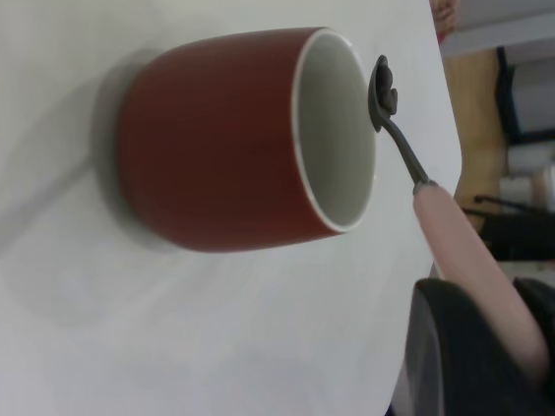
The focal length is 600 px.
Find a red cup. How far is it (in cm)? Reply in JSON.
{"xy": [247, 148], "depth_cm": 21.7}
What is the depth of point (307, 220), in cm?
22.8
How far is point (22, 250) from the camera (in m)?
0.221
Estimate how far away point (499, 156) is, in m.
3.951
